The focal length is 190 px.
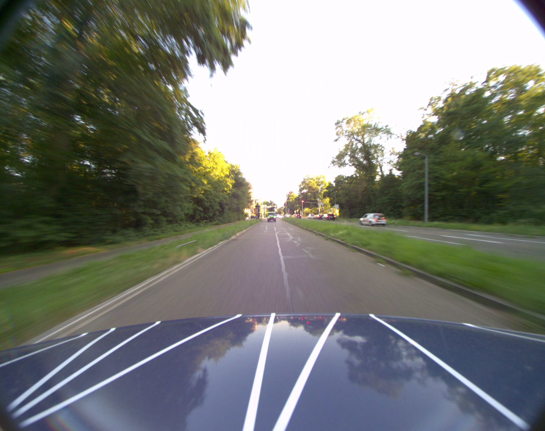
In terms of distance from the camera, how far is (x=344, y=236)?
33.0ft

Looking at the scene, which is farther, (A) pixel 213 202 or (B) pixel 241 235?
(A) pixel 213 202

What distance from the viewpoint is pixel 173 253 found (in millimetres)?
7603

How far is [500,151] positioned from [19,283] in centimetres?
3019

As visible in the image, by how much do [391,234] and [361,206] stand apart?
35831 millimetres

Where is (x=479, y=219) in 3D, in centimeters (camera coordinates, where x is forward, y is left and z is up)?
(1858, -2001, -19)

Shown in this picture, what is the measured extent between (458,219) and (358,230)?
15878mm

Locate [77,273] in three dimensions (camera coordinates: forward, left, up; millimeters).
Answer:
(5897, 6029, -1714)

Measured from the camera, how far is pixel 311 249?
355 inches

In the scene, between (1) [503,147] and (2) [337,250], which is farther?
(1) [503,147]

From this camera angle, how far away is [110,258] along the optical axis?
7942 millimetres

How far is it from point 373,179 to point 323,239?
101 ft

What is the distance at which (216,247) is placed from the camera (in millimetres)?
9598

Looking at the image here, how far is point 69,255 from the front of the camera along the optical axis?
8.22 metres

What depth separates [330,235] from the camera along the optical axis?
12.1 metres

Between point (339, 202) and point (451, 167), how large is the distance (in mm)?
31130

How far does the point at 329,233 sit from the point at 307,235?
2.14m

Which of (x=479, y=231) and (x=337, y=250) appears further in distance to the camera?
(x=479, y=231)

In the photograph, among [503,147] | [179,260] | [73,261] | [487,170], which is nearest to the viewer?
[179,260]

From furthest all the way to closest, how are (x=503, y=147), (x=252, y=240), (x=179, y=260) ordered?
(x=503, y=147) → (x=252, y=240) → (x=179, y=260)

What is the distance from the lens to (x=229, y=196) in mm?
31377

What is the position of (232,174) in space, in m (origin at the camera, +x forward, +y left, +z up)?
(36.34, 7.90, 8.22)

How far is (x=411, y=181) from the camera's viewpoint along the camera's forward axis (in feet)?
69.7
